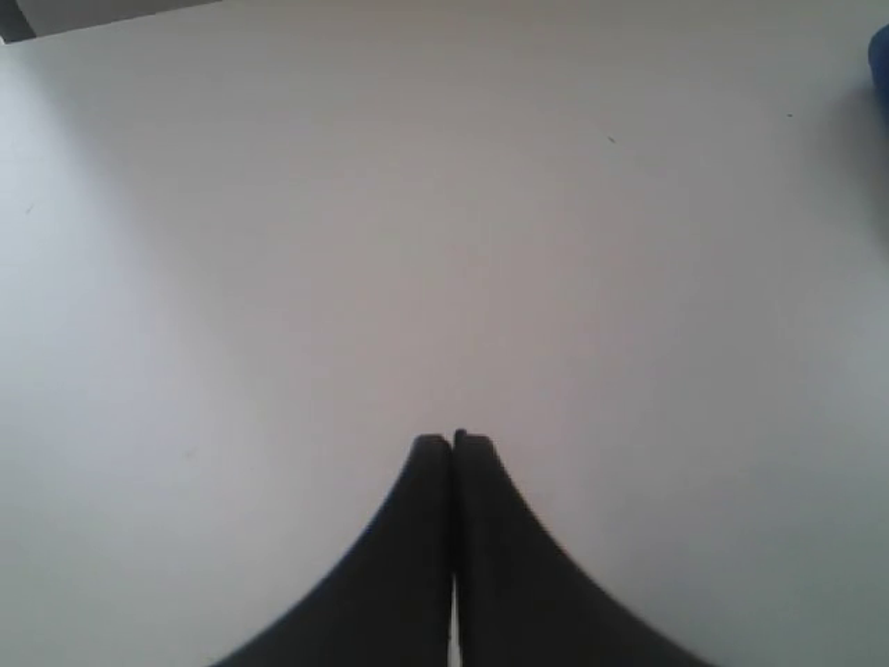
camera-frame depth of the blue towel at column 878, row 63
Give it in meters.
0.38
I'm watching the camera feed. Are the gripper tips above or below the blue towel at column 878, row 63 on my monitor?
below
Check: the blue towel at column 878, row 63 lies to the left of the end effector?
no
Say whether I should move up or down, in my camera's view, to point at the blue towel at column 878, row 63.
up
